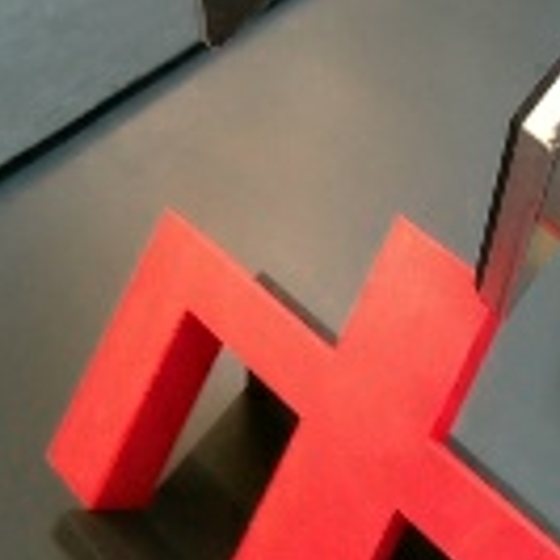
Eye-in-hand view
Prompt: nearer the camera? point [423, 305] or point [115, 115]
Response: Point [423, 305].

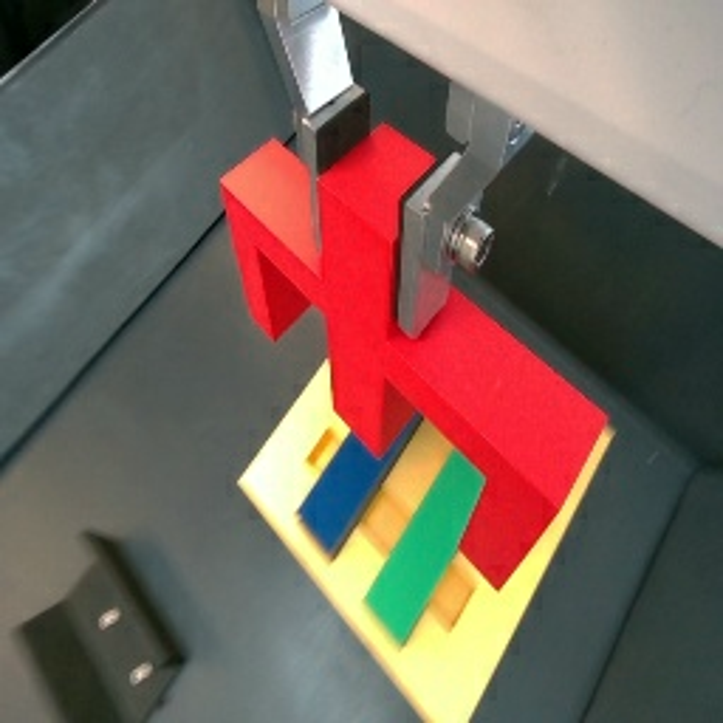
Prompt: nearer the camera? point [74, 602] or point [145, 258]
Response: Point [74, 602].

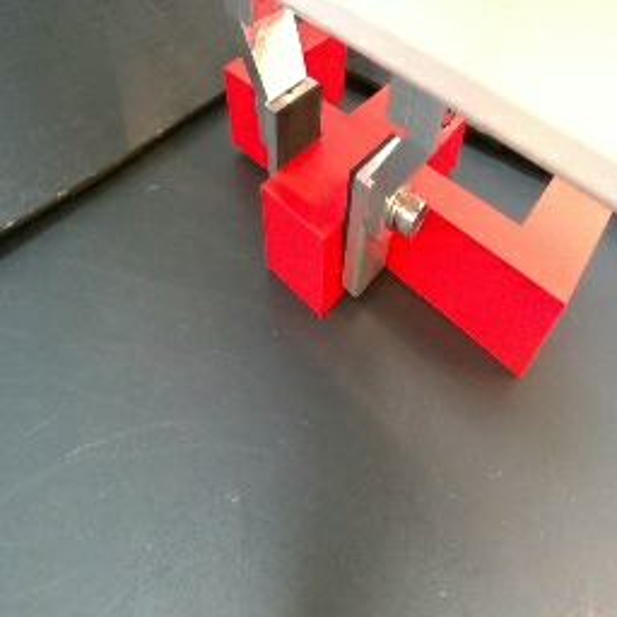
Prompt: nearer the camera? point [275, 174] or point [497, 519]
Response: Point [497, 519].

